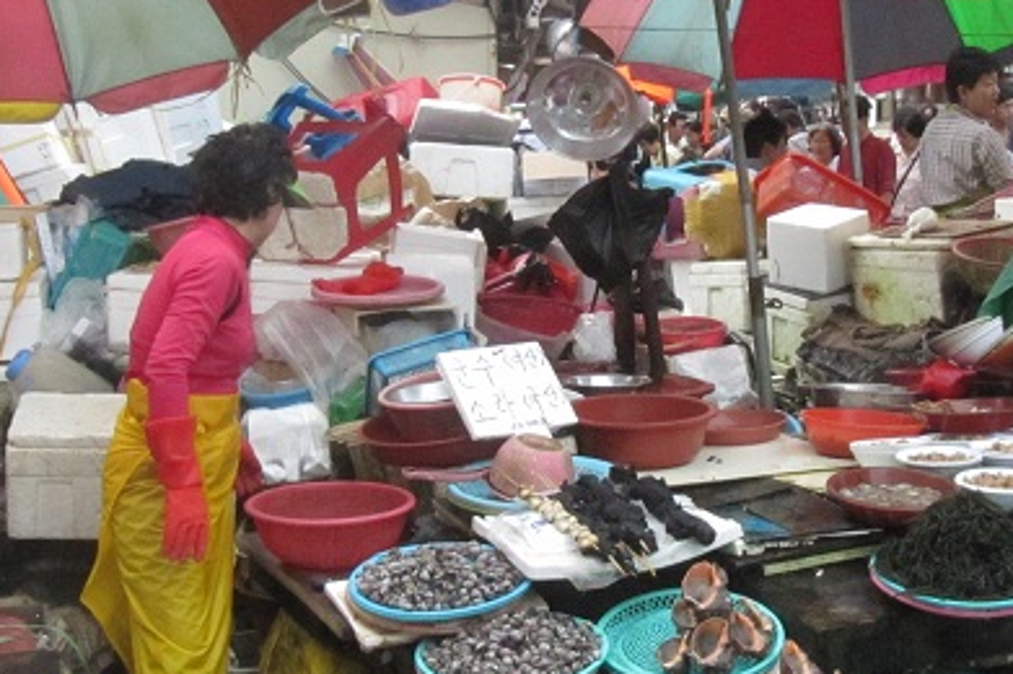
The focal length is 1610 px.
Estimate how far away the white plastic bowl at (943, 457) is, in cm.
540.6
